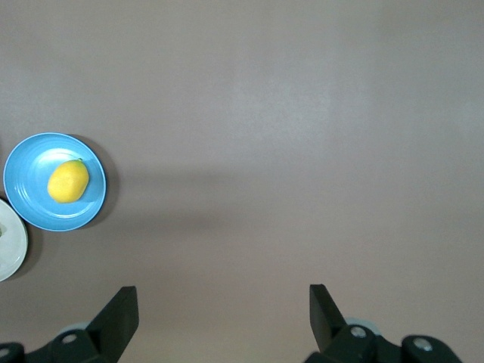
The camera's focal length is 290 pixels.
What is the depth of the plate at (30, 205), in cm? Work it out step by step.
Physical span ≈ 19.8 cm
Opposite edges: (55, 132), (55, 231)
Span in the image = 231 − 132 = 99 px
Distance = focal length × physical span / span in the image = 290 × 19.8 / 99 = 58.0 cm
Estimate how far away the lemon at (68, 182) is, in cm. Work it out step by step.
Physical span ≈ 8.0 cm
Opposite edges: (68, 161), (68, 203)
Span in the image = 203 − 161 = 42 px
Distance = focal length × physical span / span in the image = 290 × 8.0 / 42 = 55.2 cm
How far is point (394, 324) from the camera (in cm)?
66.4
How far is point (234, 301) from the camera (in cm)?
64.9
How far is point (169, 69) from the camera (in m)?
0.578
